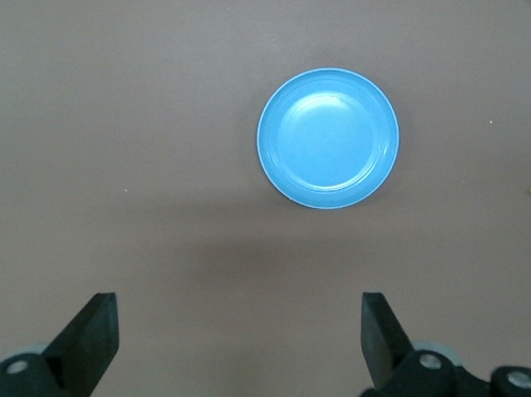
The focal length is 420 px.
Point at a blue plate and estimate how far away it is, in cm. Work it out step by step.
Location: (329, 129)
Edge pixels: (328, 68), (328, 208)
Span in pixels = 208 - 68 = 140 px
Real span ~ 19.6 cm
Depth = focal length * real span / span in pixels = 420 * 19.6 / 140 = 58.8 cm
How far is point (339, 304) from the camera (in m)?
0.622
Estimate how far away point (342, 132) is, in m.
0.591
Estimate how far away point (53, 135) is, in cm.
60.0
